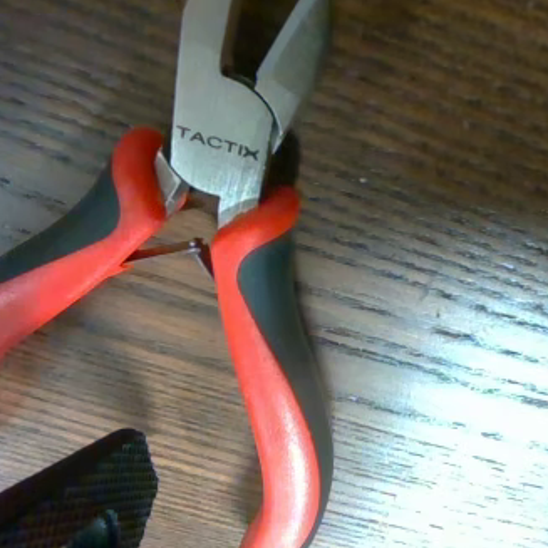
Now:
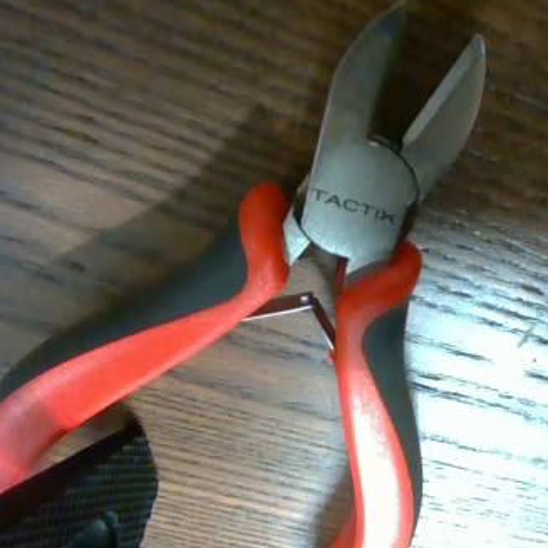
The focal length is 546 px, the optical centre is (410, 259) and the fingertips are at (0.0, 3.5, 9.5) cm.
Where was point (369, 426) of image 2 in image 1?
[261, 377]
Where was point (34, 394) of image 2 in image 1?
out of view
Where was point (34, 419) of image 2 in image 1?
out of view
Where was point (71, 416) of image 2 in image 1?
out of view
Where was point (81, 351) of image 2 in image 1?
out of view
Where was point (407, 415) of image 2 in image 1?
[306, 368]
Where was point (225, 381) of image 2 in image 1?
[139, 335]
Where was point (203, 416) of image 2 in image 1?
[122, 371]
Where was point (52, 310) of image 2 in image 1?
out of view
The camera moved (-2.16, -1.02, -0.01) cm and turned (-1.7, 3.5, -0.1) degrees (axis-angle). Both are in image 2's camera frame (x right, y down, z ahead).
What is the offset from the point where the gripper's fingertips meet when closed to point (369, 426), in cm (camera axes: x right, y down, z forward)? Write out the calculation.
Match in image 1: (261, 377)
Lens distortion: small
Corrected for the turn = (261, 377) rotated by (1.7, -3.5, 0.1) degrees = (225, 362)
Shift in x = 225 - 369 = -144 px
Pixels from centre = 225 - 410 = -185 px
Depth = (focal length × move right - pixels from centre × move ahead) / shift = (546 × (-2.16) - (-185) × (-0.01)) / (-144) = (-1179.36 - 1.85) / (-144) = -1181.21 / (-144) = 8.2 cm
Right of the camera = (x - centre x) × depth / focal length = (369 - 410) × 8.2 / 546 = -0.6 cm
Down from the camera = (y - centre y) × depth / focal length = (426 - 259) × 8.2 / 546 = 2.5 cm
Offset = (right, down, depth) - fingertips = (-0.6, 2.5, 8.2) - (0.0, 3.5, 9.5) = (-0.6, -1.0, -1.3) cm
Is that point where the fingertips would close? maybe
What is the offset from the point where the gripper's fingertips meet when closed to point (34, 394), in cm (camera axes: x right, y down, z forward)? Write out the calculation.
Match in image 1: out of view, so can't triangulate
Depth ≈ 7.7 cm
Right of the camera = (x - centre x) × depth / focal length = (34 - 410) × 7.7 / 546 = -5.3 cm
Down from the camera = (y - centre y) × depth / focal length = (394 - 259) × 7.7 / 546 = 1.9 cm
Offset = (right, down, depth) - fingertips = (-5.3, 1.9, 7.7) - (0.0, 3.5, 9.5) = (-5.3, -1.6, -1.8) cm
Is that point where the fingertips would close? no
